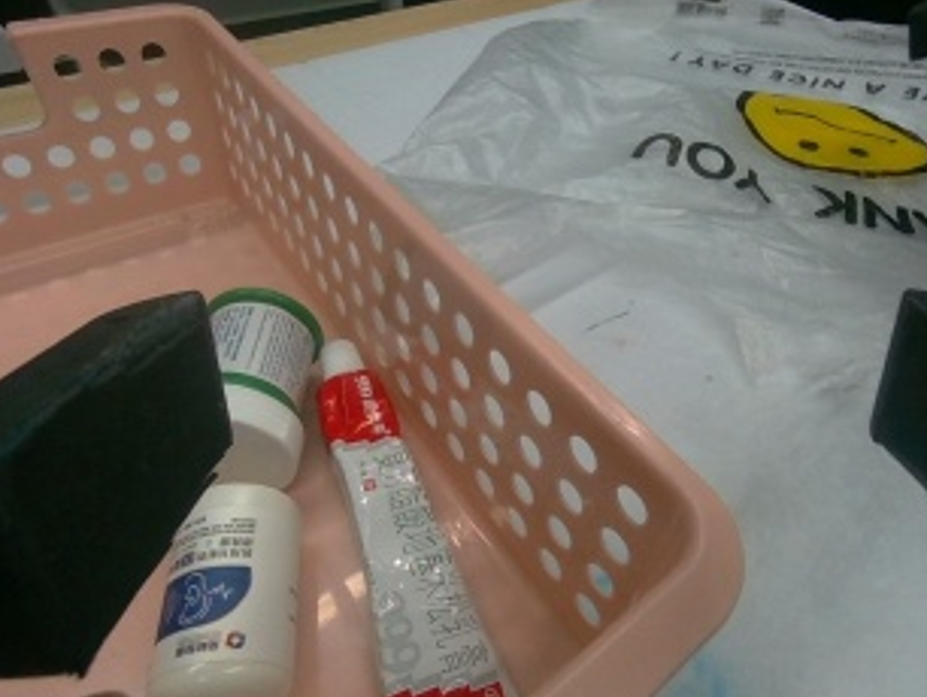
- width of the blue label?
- 12 millimeters.
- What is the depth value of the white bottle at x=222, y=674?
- 142 millimeters.
